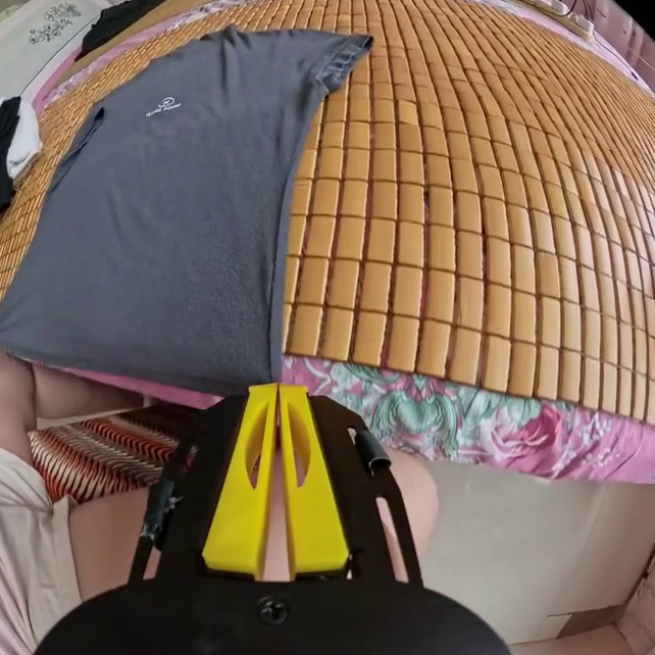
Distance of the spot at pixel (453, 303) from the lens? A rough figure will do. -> 22 centimetres.
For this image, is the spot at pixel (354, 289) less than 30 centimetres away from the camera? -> Yes.
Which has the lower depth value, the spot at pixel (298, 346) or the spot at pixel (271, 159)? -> The spot at pixel (298, 346).
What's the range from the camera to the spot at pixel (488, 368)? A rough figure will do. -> 21 centimetres.
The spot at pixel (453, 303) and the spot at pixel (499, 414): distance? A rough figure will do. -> 9 centimetres.
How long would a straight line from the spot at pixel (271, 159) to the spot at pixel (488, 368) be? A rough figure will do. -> 27 centimetres.
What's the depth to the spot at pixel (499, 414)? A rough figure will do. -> 21 centimetres.
